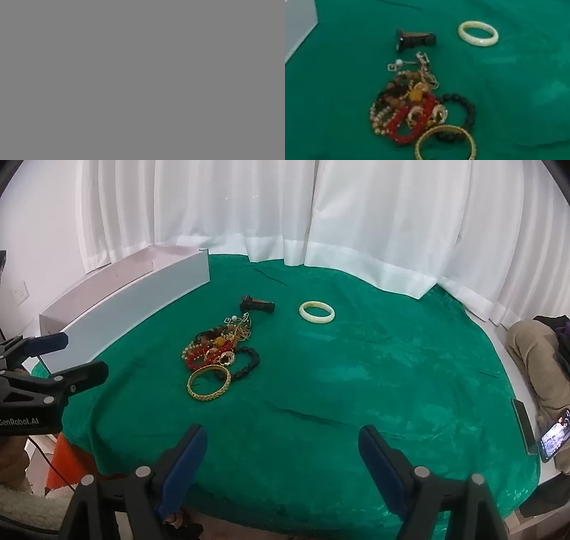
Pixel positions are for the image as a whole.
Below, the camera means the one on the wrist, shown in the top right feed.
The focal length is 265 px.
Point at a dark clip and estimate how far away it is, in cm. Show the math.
Pixel: (414, 40)
Opposite edges: (396, 41), (436, 42)
Size in the image = sqrt((436 - 396)^2 + (42 - 41)^2) = 40 px
Actual size ≈ 6.8 cm
Depth = focal length * actual size / size in the image = 265 * 6.8 / 40 = 45.0 cm
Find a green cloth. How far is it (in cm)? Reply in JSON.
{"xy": [551, 116], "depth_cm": 31.7}
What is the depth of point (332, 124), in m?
0.319
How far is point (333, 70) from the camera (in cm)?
39.7
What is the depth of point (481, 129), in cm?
31.7
